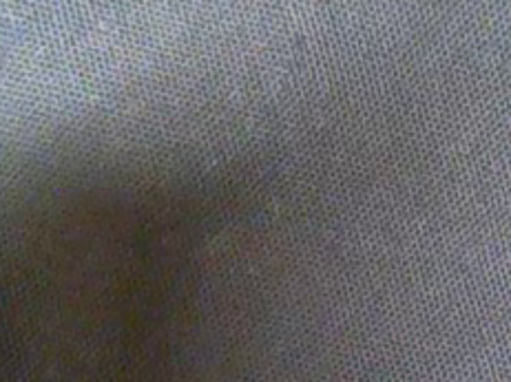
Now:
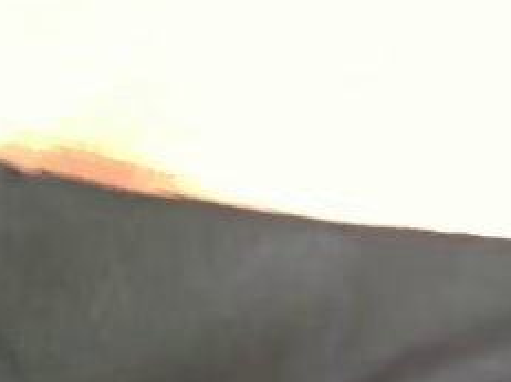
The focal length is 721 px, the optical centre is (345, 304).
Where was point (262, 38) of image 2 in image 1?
out of view
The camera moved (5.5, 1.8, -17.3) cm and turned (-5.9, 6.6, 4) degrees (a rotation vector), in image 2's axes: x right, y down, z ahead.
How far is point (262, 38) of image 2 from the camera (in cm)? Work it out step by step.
In image 1: out of view, so can't triangulate
Estimated depth ≈ 28.1 cm
